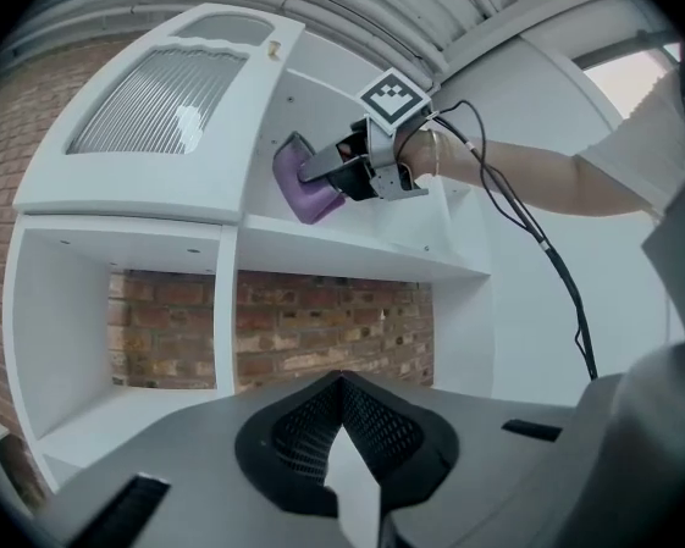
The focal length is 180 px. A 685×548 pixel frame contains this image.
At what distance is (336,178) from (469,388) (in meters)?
0.809

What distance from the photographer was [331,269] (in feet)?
1.326

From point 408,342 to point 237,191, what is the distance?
2.585 feet

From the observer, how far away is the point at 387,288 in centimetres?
70.9

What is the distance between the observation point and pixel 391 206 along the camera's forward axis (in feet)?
1.782

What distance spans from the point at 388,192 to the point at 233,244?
0.626 feet

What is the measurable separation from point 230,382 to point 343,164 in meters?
0.271

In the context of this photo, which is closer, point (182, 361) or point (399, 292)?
point (182, 361)

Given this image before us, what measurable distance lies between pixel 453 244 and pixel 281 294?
46.0cm

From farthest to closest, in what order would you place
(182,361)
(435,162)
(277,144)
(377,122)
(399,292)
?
1. (399,292)
2. (277,144)
3. (182,361)
4. (435,162)
5. (377,122)

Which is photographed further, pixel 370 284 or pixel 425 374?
pixel 425 374

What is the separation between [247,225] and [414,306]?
30.24 inches

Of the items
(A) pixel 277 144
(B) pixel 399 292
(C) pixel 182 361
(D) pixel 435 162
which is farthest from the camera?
(B) pixel 399 292

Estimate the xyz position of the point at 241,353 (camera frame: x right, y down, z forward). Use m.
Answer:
(-0.255, 0.199, 0.409)

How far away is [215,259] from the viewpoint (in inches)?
8.76

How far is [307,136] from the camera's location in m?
0.389

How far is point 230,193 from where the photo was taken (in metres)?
0.148

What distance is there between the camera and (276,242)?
22.1 centimetres

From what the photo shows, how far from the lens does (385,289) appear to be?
69.9 cm

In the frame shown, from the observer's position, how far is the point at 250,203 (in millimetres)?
406

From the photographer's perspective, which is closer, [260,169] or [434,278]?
[260,169]

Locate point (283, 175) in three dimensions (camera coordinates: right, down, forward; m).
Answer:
(-0.090, -0.152, 0.258)

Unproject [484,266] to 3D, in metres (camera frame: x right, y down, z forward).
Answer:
(0.489, -0.027, 0.545)
